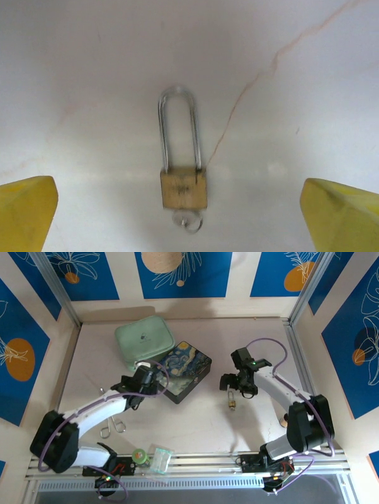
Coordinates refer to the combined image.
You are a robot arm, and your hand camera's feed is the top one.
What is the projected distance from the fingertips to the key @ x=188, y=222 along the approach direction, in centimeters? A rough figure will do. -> About 5 cm.
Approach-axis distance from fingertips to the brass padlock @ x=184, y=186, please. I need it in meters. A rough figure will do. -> About 0.05 m.
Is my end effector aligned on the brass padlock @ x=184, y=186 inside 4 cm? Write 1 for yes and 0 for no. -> 0
